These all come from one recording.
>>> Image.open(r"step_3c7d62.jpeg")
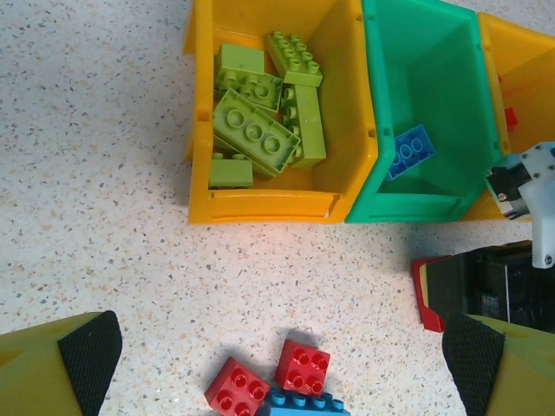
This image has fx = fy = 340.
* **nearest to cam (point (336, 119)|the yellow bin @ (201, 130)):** The yellow bin @ (201, 130)
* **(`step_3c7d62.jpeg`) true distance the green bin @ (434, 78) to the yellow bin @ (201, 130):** 0.25 meters
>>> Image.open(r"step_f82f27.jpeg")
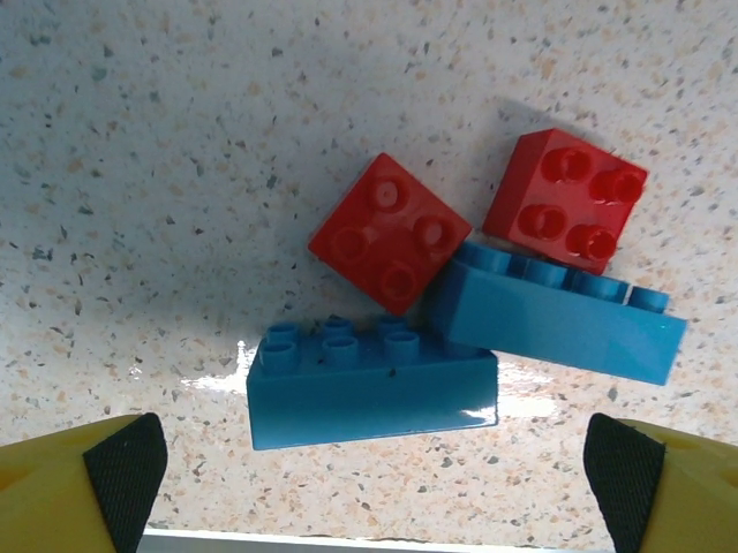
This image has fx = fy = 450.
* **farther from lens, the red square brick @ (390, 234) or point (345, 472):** Point (345, 472)
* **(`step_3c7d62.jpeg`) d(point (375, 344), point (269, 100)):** 0.23 meters
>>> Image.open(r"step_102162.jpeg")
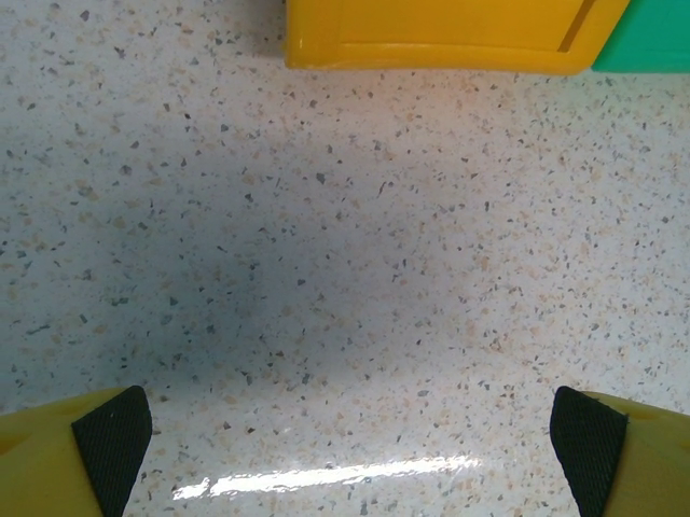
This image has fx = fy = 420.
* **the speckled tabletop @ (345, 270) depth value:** 0.16 meters
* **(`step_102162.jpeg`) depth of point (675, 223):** 0.21 meters
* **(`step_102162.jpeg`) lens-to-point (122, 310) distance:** 0.14 meters
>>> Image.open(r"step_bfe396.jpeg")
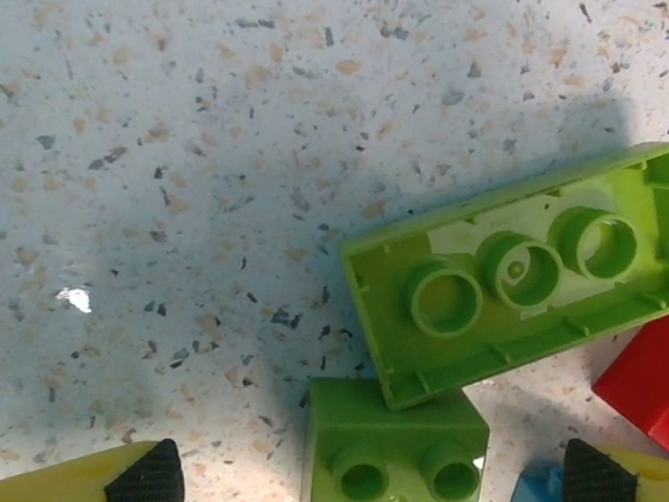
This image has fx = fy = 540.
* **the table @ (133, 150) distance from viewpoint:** 0.10 meters
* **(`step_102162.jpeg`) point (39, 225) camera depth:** 0.13 meters
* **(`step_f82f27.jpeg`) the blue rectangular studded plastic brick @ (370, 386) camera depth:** 0.11 meters
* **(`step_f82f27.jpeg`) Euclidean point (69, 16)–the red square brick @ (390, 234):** 0.10 meters
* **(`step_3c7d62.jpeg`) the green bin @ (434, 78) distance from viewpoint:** 0.32 meters
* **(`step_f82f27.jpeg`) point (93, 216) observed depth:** 0.13 meters
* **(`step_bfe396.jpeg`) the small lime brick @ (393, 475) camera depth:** 0.10 meters
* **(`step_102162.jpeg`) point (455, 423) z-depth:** 0.17 meters
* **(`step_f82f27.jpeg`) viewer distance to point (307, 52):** 0.12 meters
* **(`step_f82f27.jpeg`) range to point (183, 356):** 0.14 meters
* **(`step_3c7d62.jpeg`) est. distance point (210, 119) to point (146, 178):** 0.09 meters
